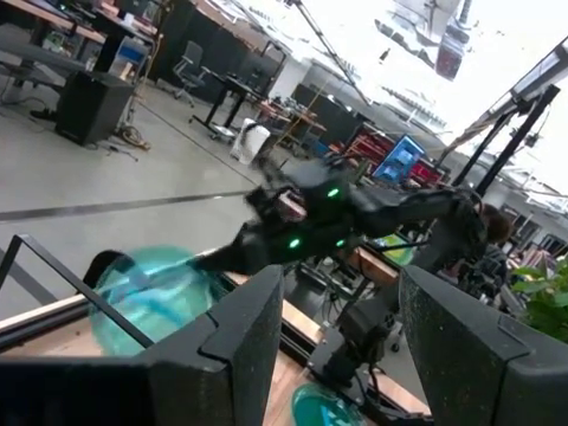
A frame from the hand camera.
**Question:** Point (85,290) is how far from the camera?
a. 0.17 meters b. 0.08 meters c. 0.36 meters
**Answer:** c. 0.36 meters

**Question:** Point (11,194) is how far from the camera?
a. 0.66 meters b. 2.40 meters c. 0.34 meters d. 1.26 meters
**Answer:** b. 2.40 meters

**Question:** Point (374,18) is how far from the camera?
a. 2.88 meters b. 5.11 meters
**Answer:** b. 5.11 meters

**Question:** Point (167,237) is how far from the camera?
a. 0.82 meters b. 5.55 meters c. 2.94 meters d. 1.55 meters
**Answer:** c. 2.94 meters

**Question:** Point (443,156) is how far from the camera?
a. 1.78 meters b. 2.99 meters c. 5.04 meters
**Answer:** c. 5.04 meters

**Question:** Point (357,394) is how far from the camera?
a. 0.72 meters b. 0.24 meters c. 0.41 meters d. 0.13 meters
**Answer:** a. 0.72 meters

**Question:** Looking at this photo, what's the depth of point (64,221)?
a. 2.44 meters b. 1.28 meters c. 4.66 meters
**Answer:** a. 2.44 meters

